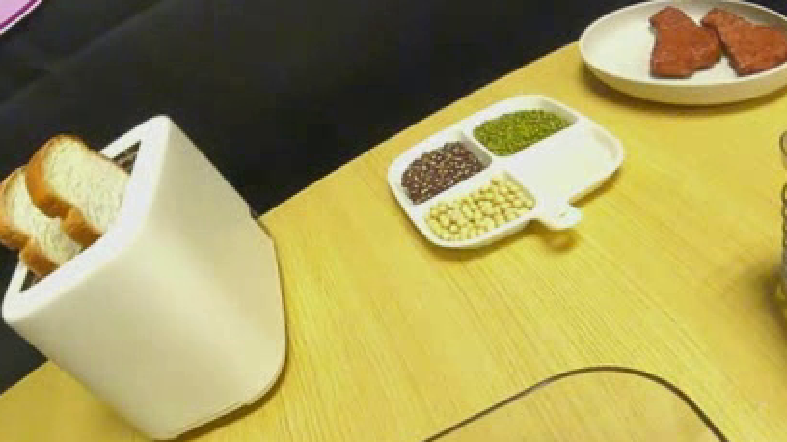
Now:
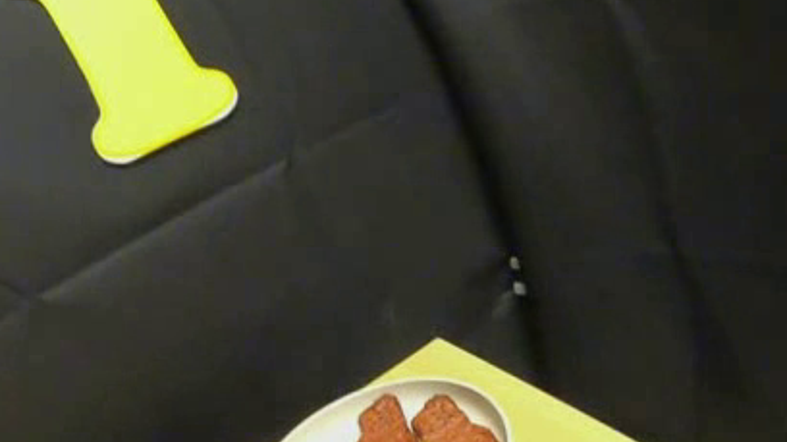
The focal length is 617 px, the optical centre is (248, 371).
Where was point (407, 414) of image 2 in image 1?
[693, 17]
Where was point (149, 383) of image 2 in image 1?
[430, 12]
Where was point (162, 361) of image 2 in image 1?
out of view
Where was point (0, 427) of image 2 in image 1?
[293, 37]
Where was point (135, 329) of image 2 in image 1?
out of view
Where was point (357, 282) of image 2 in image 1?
out of view
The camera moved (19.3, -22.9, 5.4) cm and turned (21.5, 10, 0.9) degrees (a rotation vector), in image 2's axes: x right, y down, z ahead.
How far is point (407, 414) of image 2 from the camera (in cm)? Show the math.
Same point in image 1: (693, 17)
Lens distortion: too large to triangulate
Depth: about 49.5 cm
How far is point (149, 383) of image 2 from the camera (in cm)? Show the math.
Same point in image 1: (430, 12)
Lens distortion: too large to triangulate
Depth: about 66.0 cm
